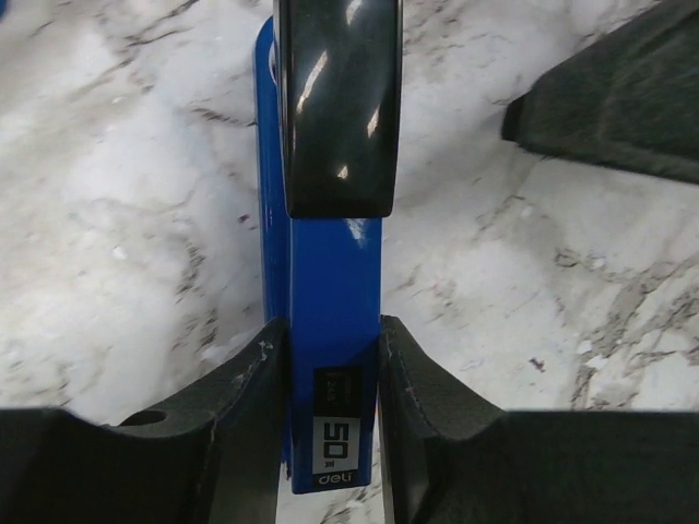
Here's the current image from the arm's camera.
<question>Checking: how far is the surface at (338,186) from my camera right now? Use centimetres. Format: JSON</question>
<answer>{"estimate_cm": 10.8}</answer>
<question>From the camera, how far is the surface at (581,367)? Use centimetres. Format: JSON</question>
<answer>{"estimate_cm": 20.7}</answer>
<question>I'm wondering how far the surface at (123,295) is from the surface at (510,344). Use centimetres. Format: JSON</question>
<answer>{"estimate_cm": 14.6}</answer>
